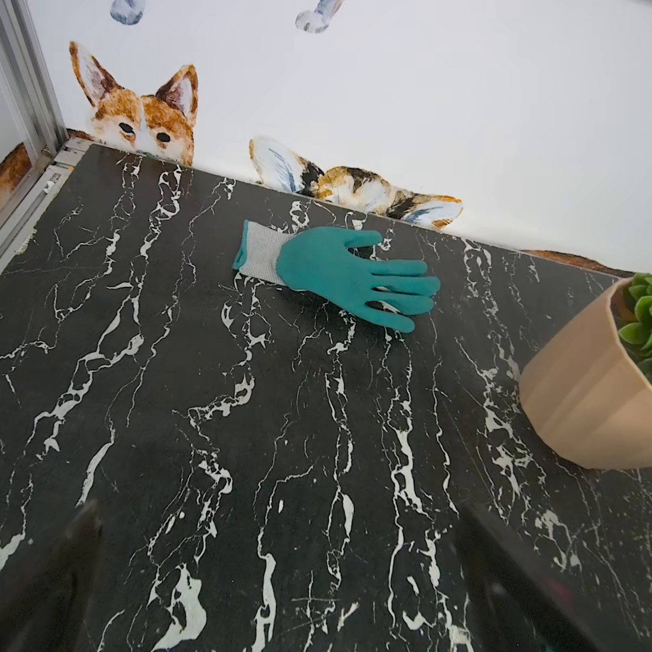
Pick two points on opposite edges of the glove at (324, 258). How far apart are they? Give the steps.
Physical size: about 21.4 cm
Edges: (244, 228), (430, 298)
Size in pixels = sqrt((430 - 244)^2 + (298 - 228)^2) = 199 px
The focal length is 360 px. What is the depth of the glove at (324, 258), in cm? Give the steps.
Depth = focal length * physical size / size in pixels = 360 * 21.4 / 199 = 38.7 cm
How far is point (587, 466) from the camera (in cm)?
33.4
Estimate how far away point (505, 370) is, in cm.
38.8
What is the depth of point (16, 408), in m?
0.285
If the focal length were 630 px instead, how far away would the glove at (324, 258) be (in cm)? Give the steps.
Depth = focal length * physical size / size in pixels = 630 * 21.4 / 199 = 67.7 cm
